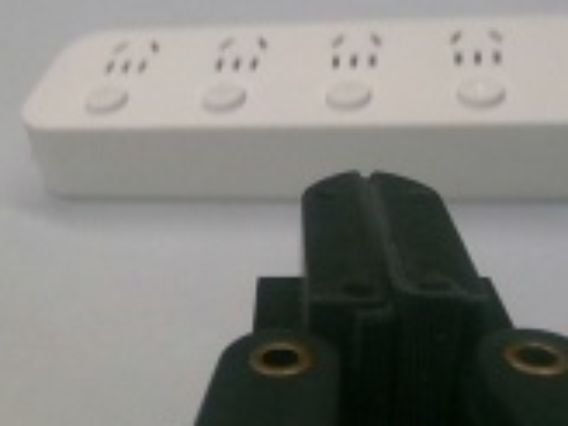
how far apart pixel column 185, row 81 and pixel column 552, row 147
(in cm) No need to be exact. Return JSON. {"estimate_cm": 12}
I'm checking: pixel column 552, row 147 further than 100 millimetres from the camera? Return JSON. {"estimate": true}
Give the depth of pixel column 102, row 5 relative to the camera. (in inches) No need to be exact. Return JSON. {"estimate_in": 15}
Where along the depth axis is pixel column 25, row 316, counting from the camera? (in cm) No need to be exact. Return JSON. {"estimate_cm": 23}
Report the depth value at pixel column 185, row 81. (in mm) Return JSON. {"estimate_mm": 262}
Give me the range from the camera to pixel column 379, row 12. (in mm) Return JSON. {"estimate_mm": 351}
